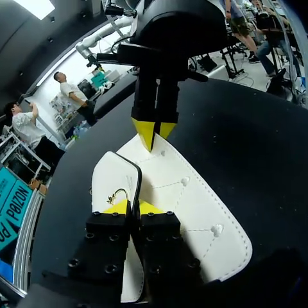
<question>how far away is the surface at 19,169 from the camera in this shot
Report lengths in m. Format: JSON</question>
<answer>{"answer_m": 1.95}</answer>
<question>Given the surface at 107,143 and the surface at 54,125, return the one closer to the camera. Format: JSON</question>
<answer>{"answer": "surface at 107,143"}</answer>
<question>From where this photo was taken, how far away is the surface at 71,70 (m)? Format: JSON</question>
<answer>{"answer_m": 3.41}</answer>
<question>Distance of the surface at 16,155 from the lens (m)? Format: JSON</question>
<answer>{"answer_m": 2.03}</answer>
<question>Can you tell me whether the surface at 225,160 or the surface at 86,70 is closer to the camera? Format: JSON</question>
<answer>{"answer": "surface at 225,160"}</answer>
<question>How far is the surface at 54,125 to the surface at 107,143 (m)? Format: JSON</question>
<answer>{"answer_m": 4.99}</answer>
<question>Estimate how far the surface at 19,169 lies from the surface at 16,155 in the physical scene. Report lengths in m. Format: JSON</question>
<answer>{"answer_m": 0.40}</answer>
